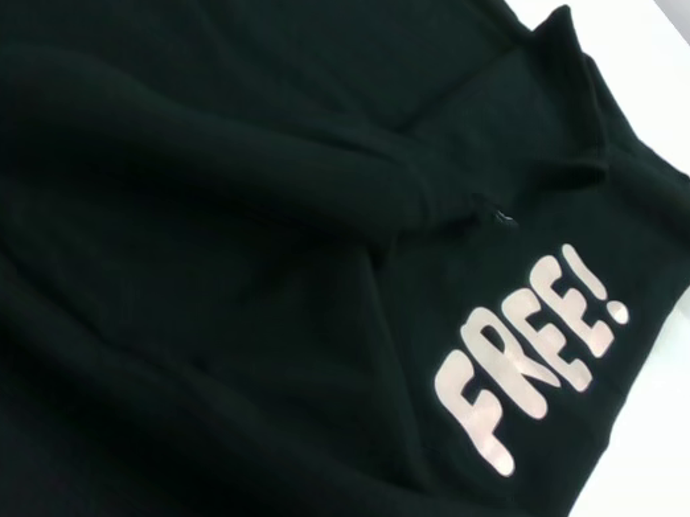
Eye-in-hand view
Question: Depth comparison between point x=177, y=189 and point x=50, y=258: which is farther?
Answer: point x=177, y=189

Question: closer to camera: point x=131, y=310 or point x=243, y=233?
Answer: point x=131, y=310

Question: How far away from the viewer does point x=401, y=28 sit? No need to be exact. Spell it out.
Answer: forty-six centimetres

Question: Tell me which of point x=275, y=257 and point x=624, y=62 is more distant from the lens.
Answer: point x=624, y=62

